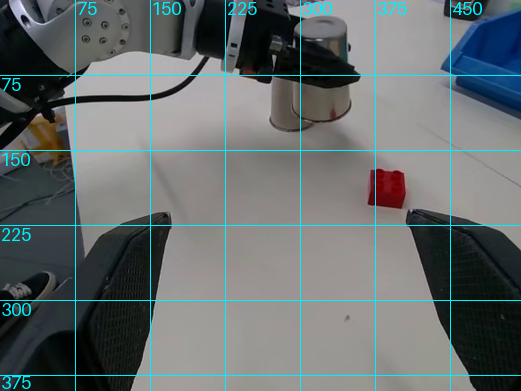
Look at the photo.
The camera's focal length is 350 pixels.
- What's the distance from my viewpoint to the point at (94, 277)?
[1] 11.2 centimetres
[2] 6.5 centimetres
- 2
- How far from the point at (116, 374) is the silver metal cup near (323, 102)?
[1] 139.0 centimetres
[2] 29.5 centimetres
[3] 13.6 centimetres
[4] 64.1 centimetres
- 2
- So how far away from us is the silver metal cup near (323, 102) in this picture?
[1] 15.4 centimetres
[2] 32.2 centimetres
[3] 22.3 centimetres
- 2
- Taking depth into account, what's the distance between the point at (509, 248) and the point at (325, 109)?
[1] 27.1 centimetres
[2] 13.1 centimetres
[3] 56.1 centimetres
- 1
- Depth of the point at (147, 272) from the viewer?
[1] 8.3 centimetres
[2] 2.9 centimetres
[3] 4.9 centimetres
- 1
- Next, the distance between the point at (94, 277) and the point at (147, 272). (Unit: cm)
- 1.9 centimetres.
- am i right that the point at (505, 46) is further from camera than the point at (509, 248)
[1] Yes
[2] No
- 1
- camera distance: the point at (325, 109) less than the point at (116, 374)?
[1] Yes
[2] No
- 2
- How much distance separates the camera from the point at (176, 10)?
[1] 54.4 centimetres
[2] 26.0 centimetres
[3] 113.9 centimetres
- 2
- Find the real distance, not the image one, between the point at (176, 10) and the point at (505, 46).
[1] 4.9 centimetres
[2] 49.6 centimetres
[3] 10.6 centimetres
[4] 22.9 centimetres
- 2
